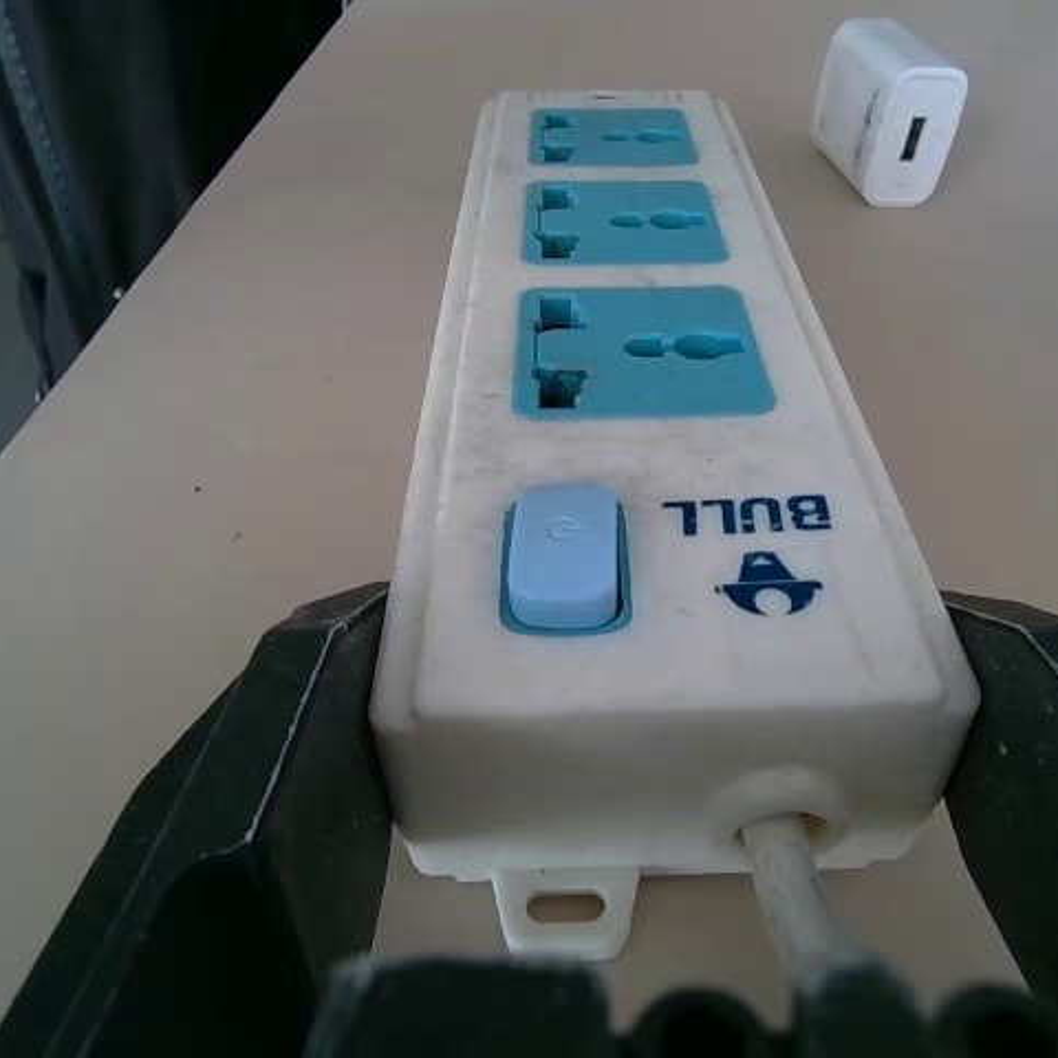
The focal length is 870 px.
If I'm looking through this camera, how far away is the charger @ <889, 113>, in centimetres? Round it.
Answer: 22 cm
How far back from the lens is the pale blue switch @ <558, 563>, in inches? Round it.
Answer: 3 in
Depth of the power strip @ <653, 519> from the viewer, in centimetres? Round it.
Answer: 9 cm
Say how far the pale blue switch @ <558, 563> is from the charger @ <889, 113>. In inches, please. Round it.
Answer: 8 in
